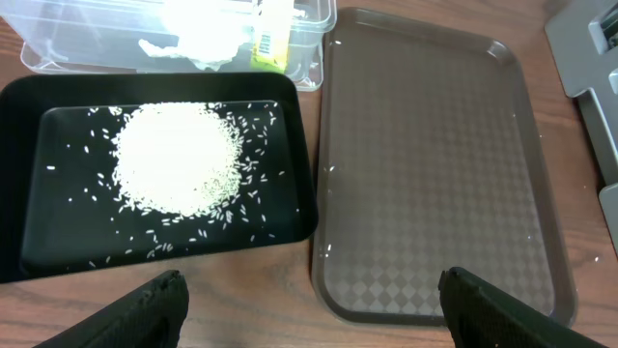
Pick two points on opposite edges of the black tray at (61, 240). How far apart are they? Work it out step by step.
Actual span ≈ 18.4 cm
Edges: (134, 75), (160, 258)
Apparent span = √((160 − 134)² + (258 − 75)²) = 185 px
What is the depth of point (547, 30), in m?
0.53
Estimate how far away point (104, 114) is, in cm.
32.8
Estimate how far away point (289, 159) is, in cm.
35.1
